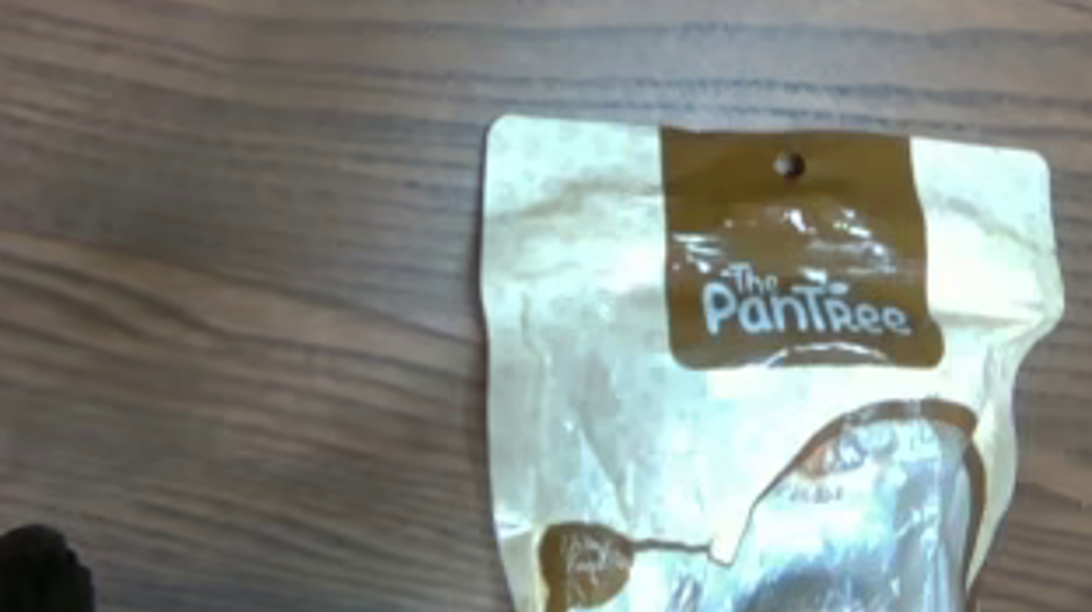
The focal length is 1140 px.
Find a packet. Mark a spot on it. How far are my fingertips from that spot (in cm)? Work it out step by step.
Where the fingertips would meet: at (666, 594), depth ≈ 9.5 cm
Packet: at (778, 292), depth ≈ 29.1 cm
Ahead = object depth - fingertip depth = 29.1 - 9.5 = 19.6 cm
Right of the fingertips ≈ 2.7 cm
Down from the fingertips ≈ -0.8 cm
Straight-line distance = √(ahead² + right² + down²) = √(19.6² + 2.7² + (-0.8)²) = 19.8 cm
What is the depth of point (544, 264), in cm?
28.3
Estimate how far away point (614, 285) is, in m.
0.28
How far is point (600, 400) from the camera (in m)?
0.28
